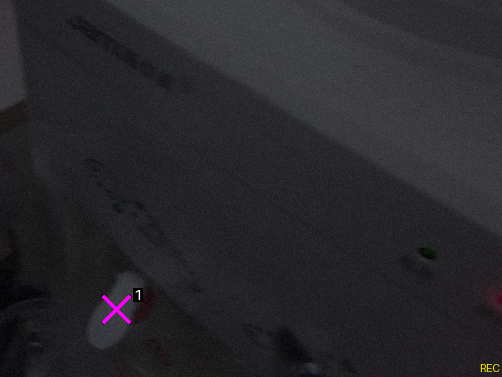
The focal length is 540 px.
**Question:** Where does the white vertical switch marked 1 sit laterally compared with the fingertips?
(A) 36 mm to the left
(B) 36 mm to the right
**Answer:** (A) 36 mm to the left

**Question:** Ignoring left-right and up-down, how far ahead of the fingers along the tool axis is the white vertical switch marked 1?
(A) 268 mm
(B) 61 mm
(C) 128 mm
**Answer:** (C) 128 mm

